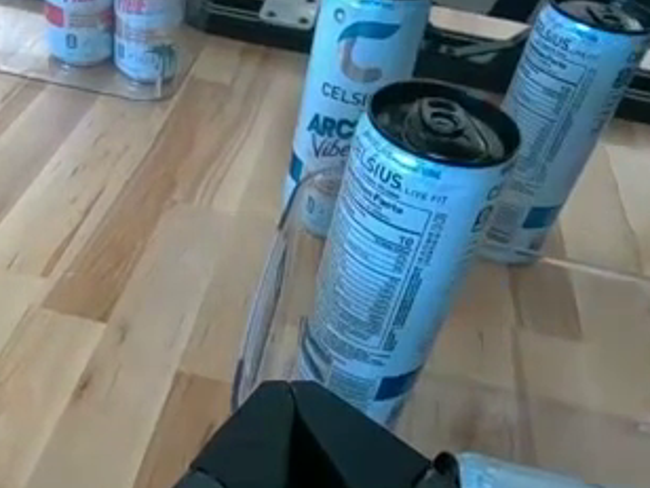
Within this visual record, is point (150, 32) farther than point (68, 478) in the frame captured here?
Yes

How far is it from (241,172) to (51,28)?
0.207m

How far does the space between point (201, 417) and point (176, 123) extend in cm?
26.8

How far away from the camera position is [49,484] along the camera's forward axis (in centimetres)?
27.6

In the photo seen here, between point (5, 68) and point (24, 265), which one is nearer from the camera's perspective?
point (24, 265)

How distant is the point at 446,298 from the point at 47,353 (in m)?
0.201

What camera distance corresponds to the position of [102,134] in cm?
48.9

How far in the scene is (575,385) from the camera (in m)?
0.390

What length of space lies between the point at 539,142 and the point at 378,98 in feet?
0.605

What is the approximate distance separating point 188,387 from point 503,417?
163mm

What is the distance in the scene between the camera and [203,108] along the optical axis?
541 millimetres

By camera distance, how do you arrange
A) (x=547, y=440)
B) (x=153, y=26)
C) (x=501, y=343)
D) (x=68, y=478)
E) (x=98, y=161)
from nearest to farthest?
1. (x=68, y=478)
2. (x=547, y=440)
3. (x=501, y=343)
4. (x=98, y=161)
5. (x=153, y=26)

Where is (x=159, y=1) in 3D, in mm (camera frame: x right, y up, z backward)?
(-123, 179, -506)

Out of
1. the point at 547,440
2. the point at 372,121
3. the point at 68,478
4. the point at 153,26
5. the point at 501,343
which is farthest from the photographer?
the point at 153,26

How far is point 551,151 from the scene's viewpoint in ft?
1.322

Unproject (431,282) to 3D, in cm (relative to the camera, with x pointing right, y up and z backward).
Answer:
(3.7, -1.4, -24.9)

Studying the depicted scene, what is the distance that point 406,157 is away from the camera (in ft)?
0.743

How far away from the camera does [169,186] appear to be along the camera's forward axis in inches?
17.99

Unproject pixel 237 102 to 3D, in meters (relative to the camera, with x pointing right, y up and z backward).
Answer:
(-0.073, 0.114, -0.559)

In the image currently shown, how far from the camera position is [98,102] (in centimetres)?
52.1

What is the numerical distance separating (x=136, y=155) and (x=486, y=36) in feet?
1.244

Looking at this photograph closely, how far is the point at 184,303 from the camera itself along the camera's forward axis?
376 millimetres

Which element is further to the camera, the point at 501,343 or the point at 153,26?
the point at 153,26
